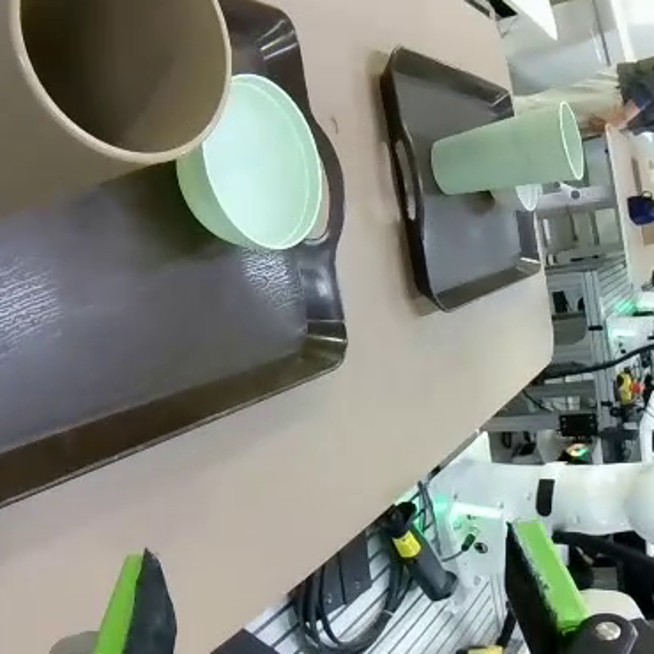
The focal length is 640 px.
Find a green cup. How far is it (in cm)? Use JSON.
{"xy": [532, 147], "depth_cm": 64.0}
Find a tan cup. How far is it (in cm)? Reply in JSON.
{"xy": [89, 76], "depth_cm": 23.5}
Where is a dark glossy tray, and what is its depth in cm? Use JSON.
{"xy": [18, 354], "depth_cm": 28.8}
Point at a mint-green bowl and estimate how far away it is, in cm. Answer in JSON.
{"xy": [250, 182], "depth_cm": 42.5}
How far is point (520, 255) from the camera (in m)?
0.958
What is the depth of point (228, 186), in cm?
41.9
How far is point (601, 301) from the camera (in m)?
2.420
